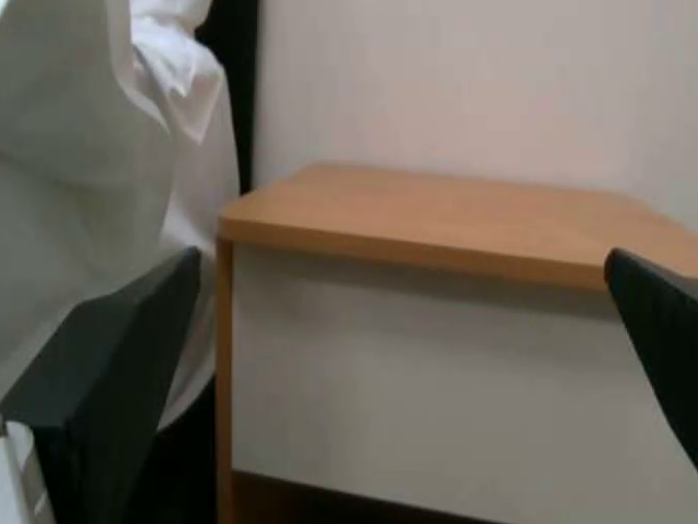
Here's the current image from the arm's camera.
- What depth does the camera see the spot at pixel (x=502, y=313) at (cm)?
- About 35.1cm.
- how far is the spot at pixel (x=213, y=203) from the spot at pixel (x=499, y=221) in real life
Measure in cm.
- About 28.3cm.
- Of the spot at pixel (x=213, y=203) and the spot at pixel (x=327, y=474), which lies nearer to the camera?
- The spot at pixel (x=327, y=474).
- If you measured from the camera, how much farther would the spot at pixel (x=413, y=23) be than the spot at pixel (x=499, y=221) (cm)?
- About 22.8cm.
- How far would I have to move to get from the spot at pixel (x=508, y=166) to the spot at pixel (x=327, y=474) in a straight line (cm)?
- About 40.3cm.
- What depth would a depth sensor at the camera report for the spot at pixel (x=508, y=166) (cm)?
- About 65.5cm.
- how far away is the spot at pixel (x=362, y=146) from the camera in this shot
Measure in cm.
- About 68.4cm.
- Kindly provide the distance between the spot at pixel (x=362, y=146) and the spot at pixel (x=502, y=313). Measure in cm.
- About 37.3cm.
